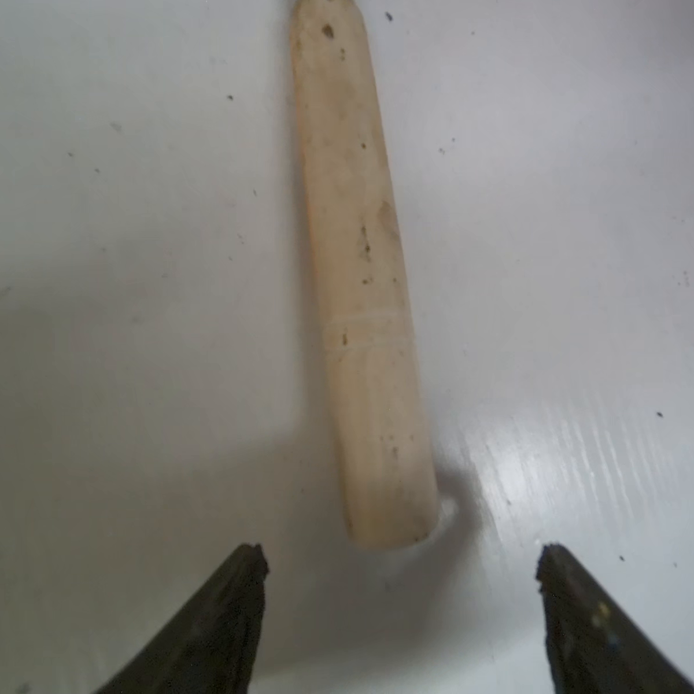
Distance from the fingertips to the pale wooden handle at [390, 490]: 0.021 m.
